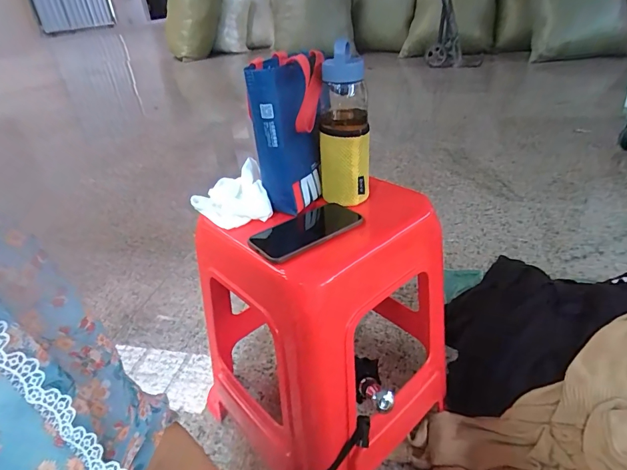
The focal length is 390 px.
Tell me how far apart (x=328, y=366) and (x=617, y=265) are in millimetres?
1045

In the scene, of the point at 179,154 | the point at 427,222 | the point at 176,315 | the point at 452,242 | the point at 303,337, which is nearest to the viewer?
the point at 303,337

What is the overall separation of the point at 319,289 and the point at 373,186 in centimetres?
24.3

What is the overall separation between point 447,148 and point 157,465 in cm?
191.3

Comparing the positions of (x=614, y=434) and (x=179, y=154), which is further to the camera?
(x=179, y=154)

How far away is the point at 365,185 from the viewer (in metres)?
0.600

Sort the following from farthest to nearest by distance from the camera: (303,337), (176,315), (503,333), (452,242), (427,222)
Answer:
(452,242) → (176,315) → (503,333) → (427,222) → (303,337)

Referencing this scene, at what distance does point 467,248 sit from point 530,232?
22.4 centimetres

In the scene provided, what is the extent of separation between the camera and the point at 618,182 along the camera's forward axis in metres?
1.473

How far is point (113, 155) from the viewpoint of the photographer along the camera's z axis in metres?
1.927

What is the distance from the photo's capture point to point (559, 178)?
151.0 centimetres

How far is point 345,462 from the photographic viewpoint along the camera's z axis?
2.059ft

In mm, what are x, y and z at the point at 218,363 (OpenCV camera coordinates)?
(-188, 254, 769)

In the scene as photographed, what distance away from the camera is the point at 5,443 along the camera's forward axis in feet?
0.573

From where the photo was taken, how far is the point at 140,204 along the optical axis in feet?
5.481

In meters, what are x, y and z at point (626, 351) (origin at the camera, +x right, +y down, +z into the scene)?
(0.535, 0.200, 0.667)

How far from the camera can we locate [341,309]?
1.655 ft

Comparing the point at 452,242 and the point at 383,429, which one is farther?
the point at 452,242

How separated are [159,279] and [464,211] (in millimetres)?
1101

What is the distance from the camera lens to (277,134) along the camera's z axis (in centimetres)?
52.4

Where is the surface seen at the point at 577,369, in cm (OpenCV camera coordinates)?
(46.8, 23.8, 69.1)

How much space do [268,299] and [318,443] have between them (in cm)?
25.3

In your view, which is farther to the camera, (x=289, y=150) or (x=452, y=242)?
(x=452, y=242)
